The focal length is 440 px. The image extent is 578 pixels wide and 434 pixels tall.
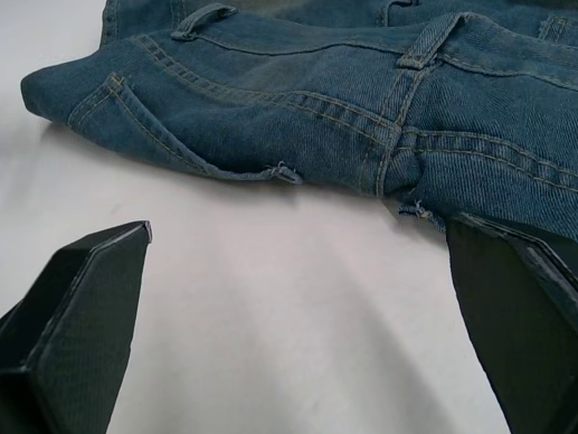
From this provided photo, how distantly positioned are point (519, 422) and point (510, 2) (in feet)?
0.86

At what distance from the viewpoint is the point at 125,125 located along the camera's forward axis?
0.23 metres

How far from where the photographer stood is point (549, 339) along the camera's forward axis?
0.212ft

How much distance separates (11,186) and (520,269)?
27.1 cm

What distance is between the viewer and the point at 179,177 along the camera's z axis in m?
0.23

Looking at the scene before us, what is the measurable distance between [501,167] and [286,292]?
95mm

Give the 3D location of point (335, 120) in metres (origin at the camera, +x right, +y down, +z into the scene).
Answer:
(0.020, -0.042, 0.188)

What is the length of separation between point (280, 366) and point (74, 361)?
99 mm

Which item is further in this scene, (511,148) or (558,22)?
(558,22)

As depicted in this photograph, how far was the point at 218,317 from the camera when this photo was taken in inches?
6.77

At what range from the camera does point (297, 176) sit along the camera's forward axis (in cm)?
19.5

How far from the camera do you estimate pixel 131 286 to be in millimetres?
93

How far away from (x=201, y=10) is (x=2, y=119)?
158 mm

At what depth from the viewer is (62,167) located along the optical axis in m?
0.25

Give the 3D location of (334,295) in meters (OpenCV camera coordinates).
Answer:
(0.018, 0.031, 0.171)

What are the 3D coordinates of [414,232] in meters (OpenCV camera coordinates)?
(0.052, 0.006, 0.184)

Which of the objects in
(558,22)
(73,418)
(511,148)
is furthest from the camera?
(558,22)

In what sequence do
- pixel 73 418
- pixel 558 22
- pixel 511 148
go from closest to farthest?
pixel 73 418, pixel 511 148, pixel 558 22

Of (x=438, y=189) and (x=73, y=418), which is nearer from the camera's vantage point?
(x=73, y=418)

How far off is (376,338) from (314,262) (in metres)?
0.04

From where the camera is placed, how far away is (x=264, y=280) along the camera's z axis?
18.1 cm

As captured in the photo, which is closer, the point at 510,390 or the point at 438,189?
the point at 510,390

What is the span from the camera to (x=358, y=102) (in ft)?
0.62
